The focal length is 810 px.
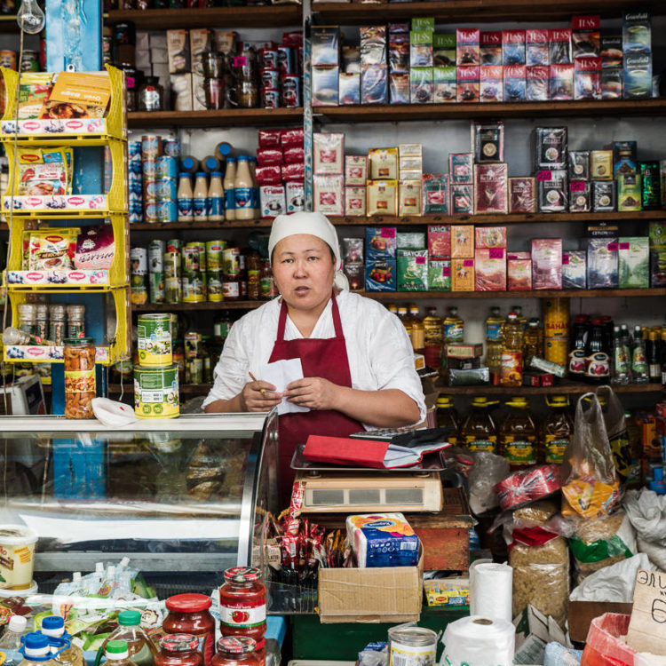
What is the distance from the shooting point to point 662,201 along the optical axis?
398 cm

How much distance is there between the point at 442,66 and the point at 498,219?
798mm

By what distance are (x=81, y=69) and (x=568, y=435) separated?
2862mm

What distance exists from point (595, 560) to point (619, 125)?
7.81 feet

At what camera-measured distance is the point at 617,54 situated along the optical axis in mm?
3902

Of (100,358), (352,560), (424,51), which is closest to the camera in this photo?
(352,560)

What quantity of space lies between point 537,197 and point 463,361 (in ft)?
2.96

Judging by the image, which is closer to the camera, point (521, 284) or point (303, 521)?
point (303, 521)

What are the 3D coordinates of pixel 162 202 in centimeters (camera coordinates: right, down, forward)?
(-87, -66, 412)

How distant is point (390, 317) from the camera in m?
2.69

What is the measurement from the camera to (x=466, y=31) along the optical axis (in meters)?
3.91

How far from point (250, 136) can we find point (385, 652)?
138 inches

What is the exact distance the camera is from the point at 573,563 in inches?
125

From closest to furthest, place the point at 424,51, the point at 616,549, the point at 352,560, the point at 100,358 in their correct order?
the point at 352,560 → the point at 100,358 → the point at 616,549 → the point at 424,51

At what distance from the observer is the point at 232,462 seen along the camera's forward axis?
68.1 inches

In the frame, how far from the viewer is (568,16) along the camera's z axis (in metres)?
4.14

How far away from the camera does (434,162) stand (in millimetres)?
4391

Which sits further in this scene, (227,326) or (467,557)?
(227,326)

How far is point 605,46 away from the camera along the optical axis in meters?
3.90

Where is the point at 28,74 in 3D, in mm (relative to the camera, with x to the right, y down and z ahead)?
(-899, -765, 2393)

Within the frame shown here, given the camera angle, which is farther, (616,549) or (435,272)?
(435,272)

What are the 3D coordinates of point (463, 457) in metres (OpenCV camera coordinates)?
(0.57, 0.54, 3.52)

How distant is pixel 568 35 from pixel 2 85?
112 inches
